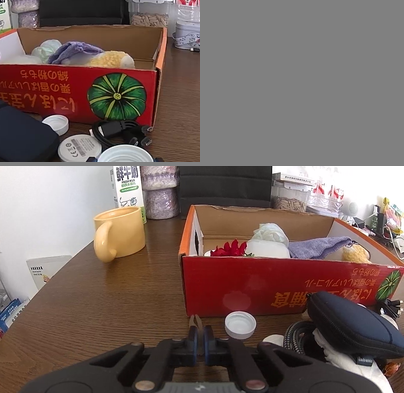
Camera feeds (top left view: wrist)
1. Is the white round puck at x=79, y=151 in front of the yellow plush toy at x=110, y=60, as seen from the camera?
Yes
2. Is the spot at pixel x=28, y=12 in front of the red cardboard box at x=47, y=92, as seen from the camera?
No
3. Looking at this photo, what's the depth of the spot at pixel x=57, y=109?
24.2 centimeters from the camera.
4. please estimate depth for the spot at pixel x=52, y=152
Close to 18.2 centimeters.
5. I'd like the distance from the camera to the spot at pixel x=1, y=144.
Somewhere near 16.2 centimeters.
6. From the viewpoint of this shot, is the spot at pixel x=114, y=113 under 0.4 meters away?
Yes
